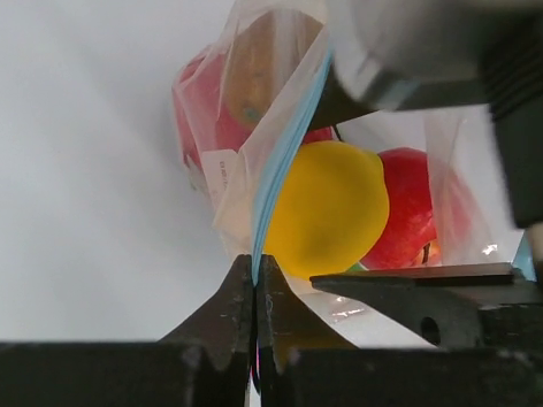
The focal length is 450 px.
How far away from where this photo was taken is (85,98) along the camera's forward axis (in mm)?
320

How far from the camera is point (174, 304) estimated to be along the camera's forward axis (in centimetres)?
31.8

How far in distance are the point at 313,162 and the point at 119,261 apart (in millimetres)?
174

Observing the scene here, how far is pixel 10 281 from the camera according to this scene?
31.3 cm

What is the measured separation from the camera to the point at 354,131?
1.102 feet

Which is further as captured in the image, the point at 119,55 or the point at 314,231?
the point at 119,55

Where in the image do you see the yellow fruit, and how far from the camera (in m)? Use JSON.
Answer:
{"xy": [326, 210], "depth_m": 0.213}

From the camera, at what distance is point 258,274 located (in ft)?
0.413

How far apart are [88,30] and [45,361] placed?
0.340m

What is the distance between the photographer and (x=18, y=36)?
1.049 ft

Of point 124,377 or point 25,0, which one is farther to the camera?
point 25,0

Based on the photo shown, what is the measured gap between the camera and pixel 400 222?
24.3cm

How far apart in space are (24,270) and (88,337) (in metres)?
0.065

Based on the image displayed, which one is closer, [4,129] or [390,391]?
[390,391]

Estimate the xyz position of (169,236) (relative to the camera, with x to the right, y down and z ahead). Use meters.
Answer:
(-0.074, 0.023, 0.320)

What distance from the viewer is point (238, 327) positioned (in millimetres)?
88

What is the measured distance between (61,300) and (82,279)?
0.021m

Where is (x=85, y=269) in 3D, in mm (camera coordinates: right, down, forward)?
(-133, 46, 315)
